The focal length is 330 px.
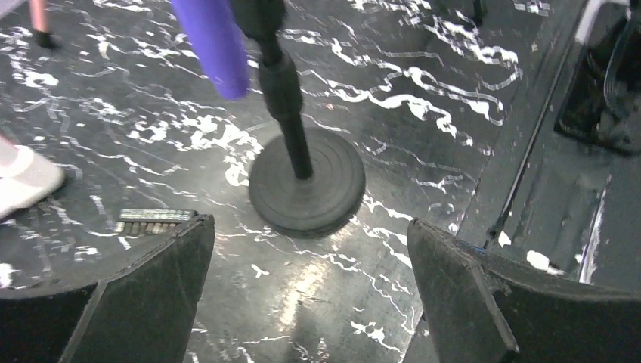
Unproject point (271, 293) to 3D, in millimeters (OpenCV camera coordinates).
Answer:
(-35, 90, 271)

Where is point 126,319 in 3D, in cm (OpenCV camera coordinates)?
(-4.7, 3.4, 8.2)

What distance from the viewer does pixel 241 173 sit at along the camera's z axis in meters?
0.32

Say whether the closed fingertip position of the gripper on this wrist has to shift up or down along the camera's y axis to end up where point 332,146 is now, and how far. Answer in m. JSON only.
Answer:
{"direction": "up", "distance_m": 0.054}

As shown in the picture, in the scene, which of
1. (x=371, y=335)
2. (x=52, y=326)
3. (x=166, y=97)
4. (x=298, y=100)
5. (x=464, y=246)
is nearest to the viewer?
(x=52, y=326)

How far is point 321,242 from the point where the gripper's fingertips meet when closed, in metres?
0.14

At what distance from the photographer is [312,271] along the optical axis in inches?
10.83

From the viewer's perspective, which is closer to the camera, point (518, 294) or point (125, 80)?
point (518, 294)

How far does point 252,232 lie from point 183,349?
179 millimetres

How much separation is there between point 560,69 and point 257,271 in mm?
374

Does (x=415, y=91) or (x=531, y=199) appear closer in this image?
(x=531, y=199)

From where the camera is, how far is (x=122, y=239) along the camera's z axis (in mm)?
306

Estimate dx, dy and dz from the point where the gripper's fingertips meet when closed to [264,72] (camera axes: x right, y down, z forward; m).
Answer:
(-0.026, -0.080, 0.032)

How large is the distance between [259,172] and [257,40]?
0.17 metres

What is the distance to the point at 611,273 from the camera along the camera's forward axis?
24.9 centimetres

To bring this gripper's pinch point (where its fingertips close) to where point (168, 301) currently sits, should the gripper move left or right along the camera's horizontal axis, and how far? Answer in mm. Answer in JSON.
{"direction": "left", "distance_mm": 45}

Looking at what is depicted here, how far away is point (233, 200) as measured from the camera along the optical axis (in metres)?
0.31

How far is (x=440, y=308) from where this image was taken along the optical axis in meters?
0.11

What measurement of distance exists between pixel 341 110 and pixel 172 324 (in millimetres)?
281

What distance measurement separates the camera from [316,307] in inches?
10.31

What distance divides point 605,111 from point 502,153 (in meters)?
0.11

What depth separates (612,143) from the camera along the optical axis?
11.48 inches

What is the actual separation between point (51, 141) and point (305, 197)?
30.9 centimetres

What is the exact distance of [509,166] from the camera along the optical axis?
0.989ft

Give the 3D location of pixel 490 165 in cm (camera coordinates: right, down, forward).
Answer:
(16.4, -1.8, 30.3)

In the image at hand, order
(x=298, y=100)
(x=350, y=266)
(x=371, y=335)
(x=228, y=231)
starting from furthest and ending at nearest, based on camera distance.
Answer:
1. (x=228, y=231)
2. (x=350, y=266)
3. (x=371, y=335)
4. (x=298, y=100)

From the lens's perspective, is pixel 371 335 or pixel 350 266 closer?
pixel 371 335
